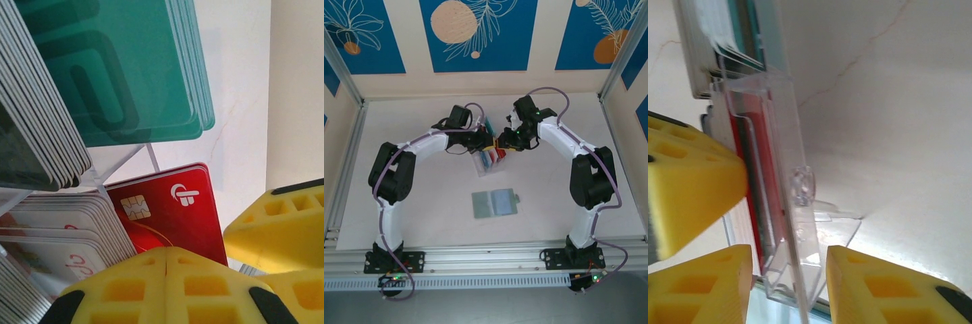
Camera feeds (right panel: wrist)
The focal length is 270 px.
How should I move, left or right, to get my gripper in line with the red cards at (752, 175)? Left, judging by the image.
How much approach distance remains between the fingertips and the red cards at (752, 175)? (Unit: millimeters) About 33 millimeters, forward only.
